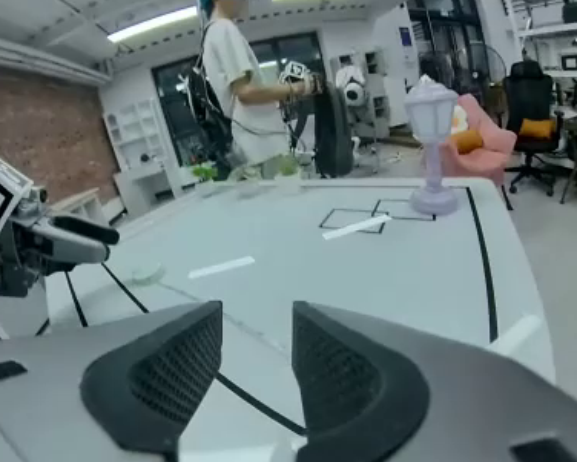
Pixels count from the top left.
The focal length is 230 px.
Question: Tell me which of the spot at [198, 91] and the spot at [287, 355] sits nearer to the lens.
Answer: the spot at [287, 355]

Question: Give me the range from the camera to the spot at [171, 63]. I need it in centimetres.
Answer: 325.1 centimetres

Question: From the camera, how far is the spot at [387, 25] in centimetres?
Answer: 380.6 centimetres

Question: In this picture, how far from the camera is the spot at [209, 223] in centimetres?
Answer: 48.3 centimetres

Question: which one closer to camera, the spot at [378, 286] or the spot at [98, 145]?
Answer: the spot at [378, 286]

